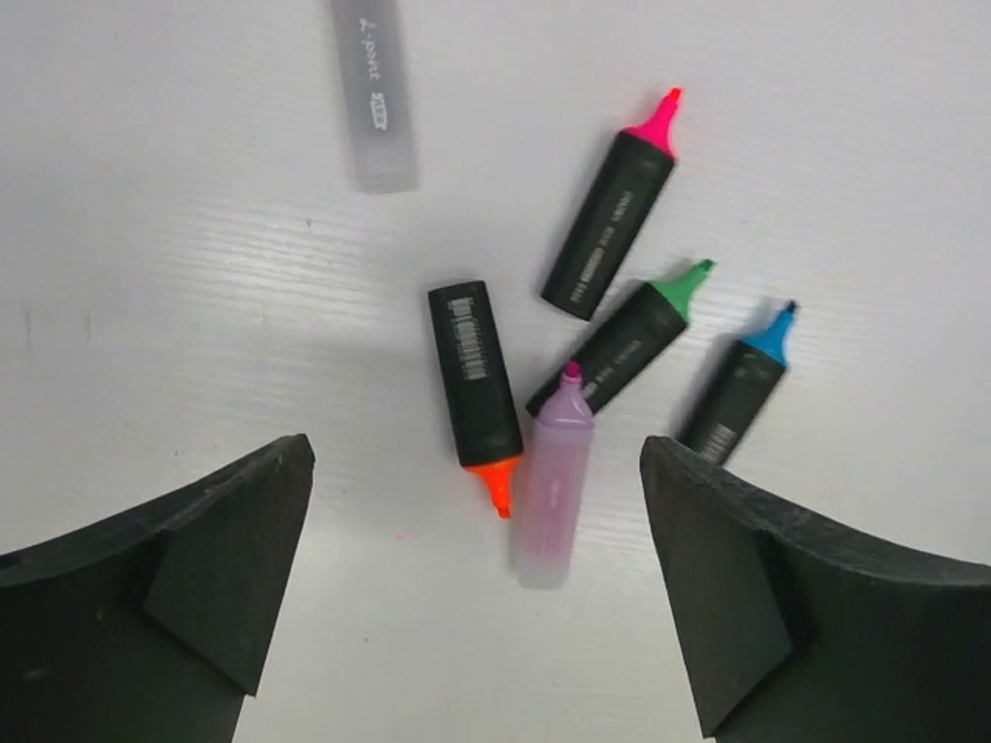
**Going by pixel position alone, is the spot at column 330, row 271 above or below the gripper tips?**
above

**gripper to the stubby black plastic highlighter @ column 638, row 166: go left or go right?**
right

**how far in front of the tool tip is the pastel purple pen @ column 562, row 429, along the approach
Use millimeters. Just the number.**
53

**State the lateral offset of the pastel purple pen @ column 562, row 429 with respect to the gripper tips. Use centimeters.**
3.1 to the right

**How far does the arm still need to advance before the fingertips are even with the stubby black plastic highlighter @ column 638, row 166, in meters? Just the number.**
0.132

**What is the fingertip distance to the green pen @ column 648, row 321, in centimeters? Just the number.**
12.5

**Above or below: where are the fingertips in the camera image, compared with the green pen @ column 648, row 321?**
below

